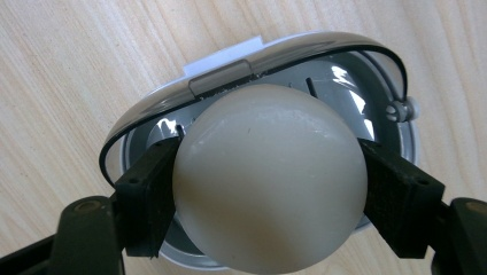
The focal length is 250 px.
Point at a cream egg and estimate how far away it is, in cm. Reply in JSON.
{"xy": [270, 177], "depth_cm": 7.5}
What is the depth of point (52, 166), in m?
0.160
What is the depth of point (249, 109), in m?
0.072
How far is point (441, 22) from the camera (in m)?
0.132
